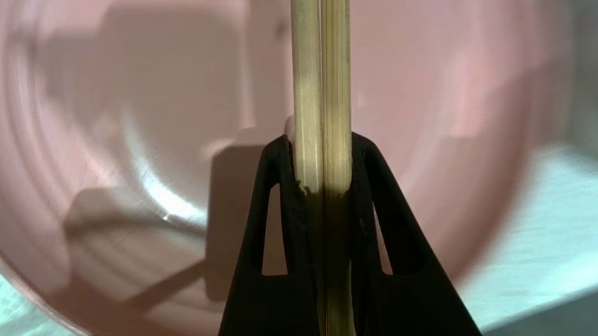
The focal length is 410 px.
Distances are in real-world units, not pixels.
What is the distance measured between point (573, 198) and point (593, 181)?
0.037 ft

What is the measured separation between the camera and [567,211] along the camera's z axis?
0.17 m

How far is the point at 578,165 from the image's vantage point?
0.17 metres

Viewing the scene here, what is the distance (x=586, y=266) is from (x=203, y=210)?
163 mm

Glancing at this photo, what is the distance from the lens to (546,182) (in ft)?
0.57

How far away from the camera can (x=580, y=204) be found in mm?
174

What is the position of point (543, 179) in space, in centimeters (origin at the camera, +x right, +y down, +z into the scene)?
(10.1, 0.5, 17.3)

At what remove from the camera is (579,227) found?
0.17 m

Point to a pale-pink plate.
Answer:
[73,124]

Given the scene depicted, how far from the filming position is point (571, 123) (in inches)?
6.61

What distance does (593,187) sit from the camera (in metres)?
0.17

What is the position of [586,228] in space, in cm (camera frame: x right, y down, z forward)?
(12.1, 2.6, 17.5)

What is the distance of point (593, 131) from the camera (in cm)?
16.5
